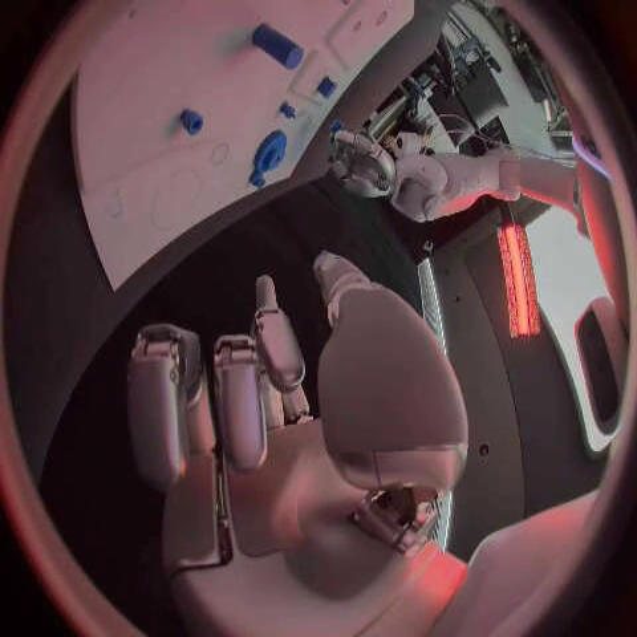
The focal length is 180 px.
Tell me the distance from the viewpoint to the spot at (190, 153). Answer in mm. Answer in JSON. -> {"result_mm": 114}
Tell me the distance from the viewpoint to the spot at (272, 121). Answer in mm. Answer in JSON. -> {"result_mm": 178}
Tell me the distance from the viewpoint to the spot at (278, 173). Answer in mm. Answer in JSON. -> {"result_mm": 322}
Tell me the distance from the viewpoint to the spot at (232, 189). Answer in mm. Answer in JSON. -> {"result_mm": 227}
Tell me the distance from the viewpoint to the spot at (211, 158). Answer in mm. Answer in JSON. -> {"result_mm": 145}
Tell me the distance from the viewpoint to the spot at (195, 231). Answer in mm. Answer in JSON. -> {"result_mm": 227}
